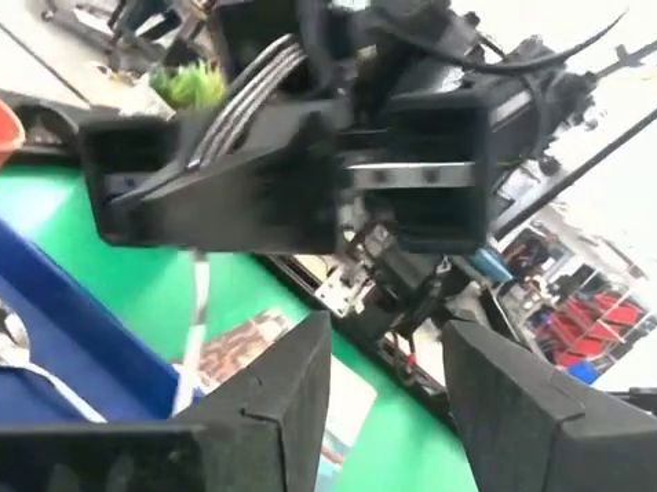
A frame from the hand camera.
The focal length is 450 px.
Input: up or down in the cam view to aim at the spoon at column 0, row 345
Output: Down.
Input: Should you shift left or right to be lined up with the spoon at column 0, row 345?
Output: Left.
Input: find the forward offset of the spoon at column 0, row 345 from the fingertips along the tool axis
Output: 5.0 inches.
